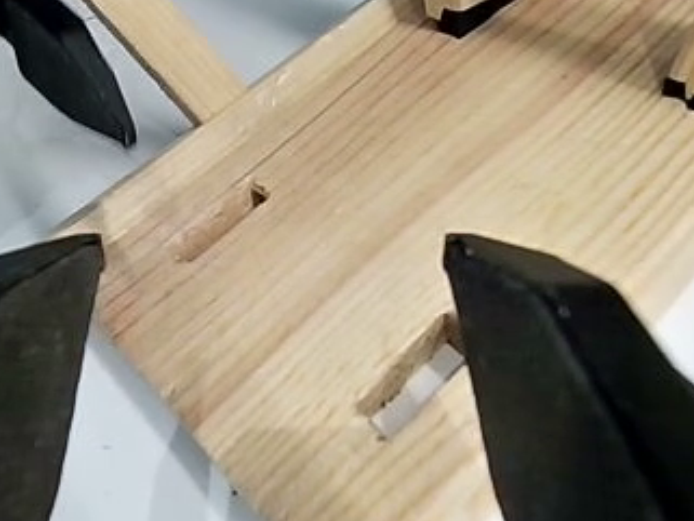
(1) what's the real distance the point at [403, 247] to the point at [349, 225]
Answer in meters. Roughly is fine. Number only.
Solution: 0.02
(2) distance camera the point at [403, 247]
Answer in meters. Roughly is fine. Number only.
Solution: 0.19
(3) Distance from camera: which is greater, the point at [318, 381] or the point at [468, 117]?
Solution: point at [468, 117]
